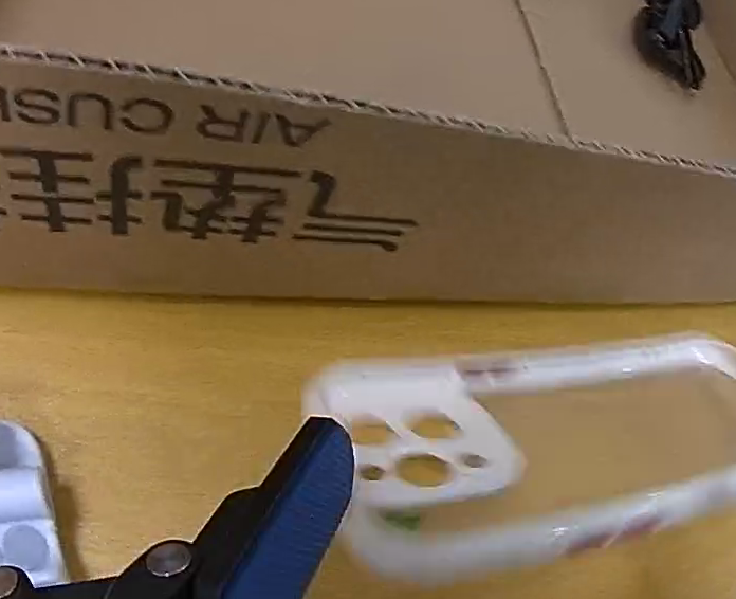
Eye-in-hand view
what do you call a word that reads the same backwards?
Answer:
a palindrome
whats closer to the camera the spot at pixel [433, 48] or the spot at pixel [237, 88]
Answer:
the spot at pixel [237, 88]
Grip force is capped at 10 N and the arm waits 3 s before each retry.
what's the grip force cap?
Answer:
The grip force is capped at 10 N.
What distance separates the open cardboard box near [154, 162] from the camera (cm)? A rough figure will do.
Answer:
12 centimetres
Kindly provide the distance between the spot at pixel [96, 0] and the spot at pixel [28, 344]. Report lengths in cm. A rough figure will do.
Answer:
13 centimetres
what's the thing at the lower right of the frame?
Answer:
a clear phone case
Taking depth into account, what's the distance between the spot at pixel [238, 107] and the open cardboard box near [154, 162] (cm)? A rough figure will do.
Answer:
2 centimetres
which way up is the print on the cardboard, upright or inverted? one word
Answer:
inverted
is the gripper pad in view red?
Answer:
no, it's blue
